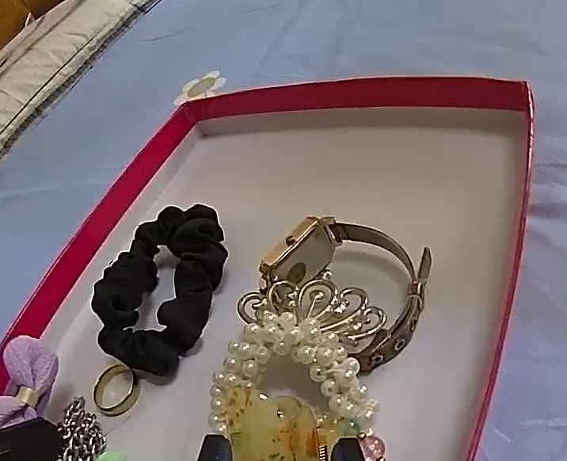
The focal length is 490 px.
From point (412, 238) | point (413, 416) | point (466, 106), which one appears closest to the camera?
point (413, 416)

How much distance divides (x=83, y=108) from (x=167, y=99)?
14.3 cm

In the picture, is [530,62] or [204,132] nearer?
[530,62]

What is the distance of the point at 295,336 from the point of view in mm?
155

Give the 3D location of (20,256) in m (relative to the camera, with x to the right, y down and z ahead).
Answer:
(-0.193, 0.012, 0.322)

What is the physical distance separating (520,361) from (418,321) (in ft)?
0.131

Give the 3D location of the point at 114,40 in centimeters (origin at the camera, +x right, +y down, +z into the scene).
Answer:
(-23.0, -27.5, 62.1)

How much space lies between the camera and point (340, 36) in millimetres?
351

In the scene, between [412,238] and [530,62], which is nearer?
[412,238]

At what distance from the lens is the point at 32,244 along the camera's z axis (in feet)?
1.068

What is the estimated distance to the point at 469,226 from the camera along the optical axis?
19.0cm

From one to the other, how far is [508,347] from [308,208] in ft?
0.379

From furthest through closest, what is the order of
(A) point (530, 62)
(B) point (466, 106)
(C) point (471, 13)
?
(C) point (471, 13) → (A) point (530, 62) → (B) point (466, 106)

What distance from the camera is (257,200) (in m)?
0.251

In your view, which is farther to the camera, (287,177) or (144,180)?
(144,180)

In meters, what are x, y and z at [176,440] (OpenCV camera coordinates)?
(-0.041, 0.078, 0.168)

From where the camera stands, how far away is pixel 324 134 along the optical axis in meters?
0.270

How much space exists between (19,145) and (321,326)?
1.582 feet

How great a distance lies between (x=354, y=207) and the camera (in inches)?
8.71

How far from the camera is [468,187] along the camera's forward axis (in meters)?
0.205

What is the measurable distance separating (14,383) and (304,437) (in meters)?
0.132

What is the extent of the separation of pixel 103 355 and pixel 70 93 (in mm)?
432

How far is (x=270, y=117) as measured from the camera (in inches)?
11.55
